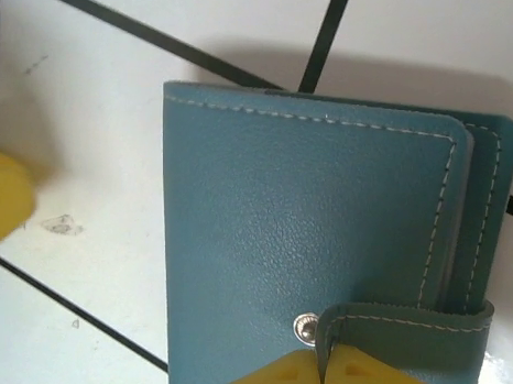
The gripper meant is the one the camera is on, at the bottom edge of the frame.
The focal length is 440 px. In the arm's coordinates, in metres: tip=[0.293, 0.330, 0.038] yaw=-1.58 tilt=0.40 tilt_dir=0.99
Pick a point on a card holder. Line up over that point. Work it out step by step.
Card holder: at (352, 212)
Going straight down, the gripper lands at: (354, 318)
Offset right in the picture ≈ 0.004 m
Offset up in the picture ≈ 0.034 m
Picture right, in the arm's axes = (cos(yaw), sin(yaw)) = (cos(-1.58), sin(-1.58)) = (-0.009, -1.000)
Picture up, in the arm's axes = (-sin(yaw), cos(yaw)) = (1.000, -0.009)
Move = offset right · picture right + offset up · picture up = 0.004 · (-0.009, -1.000) + 0.034 · (1.000, -0.009) = (0.034, -0.004) m
Target = tip + move = (0.293, 0.330) + (0.034, -0.004) = (0.327, 0.326) m
Length of the move = √(0.034² + (-0.004)²) = 0.034 m
Lined up before the move (within 0.02 m)? 0.034 ≥ 0.02, so no
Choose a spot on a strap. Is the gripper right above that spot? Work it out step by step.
Strap: at (436, 347)
Going straight down, the gripper lands at: (354, 318)
Offset right in the picture ≈ 0.023 m
Offset up in the picture ≈ 0.005 m, ignoring height (the point only appears below the landing spot because of the viewpoint)
Picture right, in the arm's axes = (cos(yaw), sin(yaw)) = (cos(-1.58), sin(-1.58)) = (-0.009, -1.000)
Picture up, in the arm's axes = (-sin(yaw), cos(yaw)) = (1.000, -0.009)
Move = offset right · picture right + offset up · picture up = 0.023 · (-0.009, -1.000) + 0.005 · (1.000, -0.009) = (0.005, -0.023) m
Target = tip + move = (0.293, 0.330) + (0.005, -0.023) = (0.298, 0.307) m
Length of the move = √(0.005² + (-0.023)²) = 0.024 m
Lined up (within 0.02 m)? 0.024 ≥ 0.02, so no
